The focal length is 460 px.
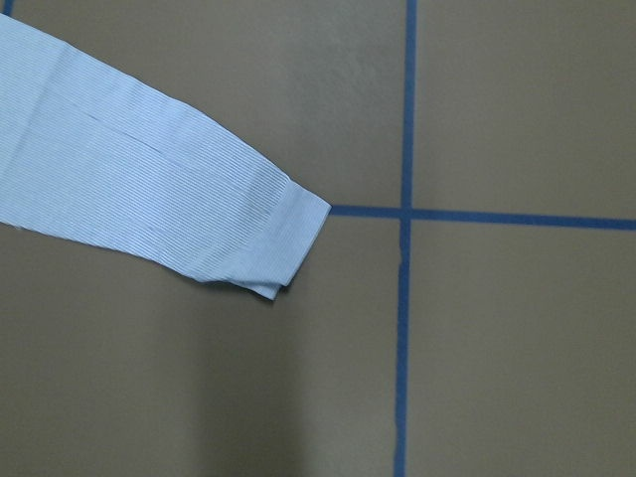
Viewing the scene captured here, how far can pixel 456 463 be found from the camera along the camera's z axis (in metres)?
0.388

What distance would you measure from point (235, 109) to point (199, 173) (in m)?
0.069

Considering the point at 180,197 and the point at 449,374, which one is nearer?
the point at 449,374

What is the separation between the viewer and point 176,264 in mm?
408

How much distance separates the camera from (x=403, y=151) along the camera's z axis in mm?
423

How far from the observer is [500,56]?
1.420ft

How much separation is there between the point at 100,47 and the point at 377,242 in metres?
0.326

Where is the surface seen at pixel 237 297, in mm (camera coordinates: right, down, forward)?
(-73, 54, 410)

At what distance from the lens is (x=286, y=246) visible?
41.1cm

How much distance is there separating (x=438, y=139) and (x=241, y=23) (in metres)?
0.219

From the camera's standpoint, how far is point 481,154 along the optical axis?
42.1 cm

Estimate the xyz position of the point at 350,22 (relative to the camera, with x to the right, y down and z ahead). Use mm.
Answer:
(30, -206, 441)

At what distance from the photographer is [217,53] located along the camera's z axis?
440mm

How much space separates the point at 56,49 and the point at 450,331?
457 mm

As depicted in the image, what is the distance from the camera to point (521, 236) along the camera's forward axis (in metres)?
0.411

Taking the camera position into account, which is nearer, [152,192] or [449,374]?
[449,374]

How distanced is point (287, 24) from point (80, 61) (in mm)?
202

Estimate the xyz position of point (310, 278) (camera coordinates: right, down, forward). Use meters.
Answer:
(-0.008, 0.037, 0.411)

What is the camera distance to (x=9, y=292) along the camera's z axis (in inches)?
16.29

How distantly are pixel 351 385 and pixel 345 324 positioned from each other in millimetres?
52
